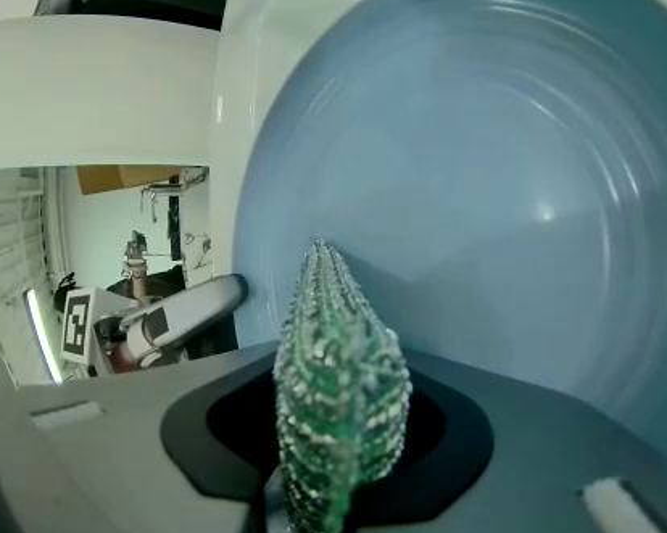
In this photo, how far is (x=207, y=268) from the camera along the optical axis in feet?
2.284

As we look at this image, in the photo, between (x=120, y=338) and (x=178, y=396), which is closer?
(x=178, y=396)

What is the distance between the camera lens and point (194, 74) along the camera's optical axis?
0.989 feet

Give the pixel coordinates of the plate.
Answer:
[546, 176]

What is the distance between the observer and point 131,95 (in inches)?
10.17

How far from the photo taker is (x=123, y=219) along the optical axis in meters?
1.565

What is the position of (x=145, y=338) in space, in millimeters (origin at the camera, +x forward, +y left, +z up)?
(152, 134, -57)

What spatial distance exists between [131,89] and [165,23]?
0.450 ft

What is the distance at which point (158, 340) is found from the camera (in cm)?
14.7

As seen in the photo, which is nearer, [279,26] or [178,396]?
[178,396]

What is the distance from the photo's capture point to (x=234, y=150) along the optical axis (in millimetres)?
187

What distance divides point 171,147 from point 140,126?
62mm

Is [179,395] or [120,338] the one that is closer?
[179,395]

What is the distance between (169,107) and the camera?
300 millimetres

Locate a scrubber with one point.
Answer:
(337, 398)

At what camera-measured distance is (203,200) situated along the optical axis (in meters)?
0.634

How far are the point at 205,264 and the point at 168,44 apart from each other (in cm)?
57.5

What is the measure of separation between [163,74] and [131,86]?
5.7cm

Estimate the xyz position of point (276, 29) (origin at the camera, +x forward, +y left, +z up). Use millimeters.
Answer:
(143, 50, 196)
